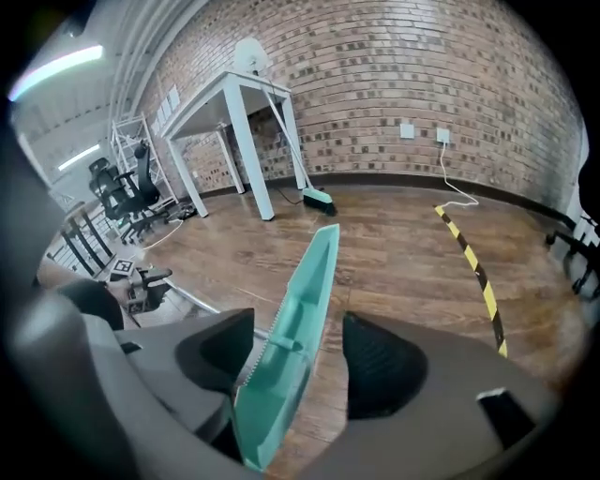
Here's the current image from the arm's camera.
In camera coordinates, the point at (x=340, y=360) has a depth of 21.4 cm.
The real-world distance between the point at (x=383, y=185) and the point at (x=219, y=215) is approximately 123.6 cm.
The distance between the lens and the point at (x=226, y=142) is 109.0 cm.
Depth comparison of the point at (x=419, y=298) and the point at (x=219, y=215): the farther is the point at (x=219, y=215).
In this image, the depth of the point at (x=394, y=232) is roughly 47.4 cm.
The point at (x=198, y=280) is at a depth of 45.7 cm.
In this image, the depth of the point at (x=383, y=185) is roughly 87.6 cm.
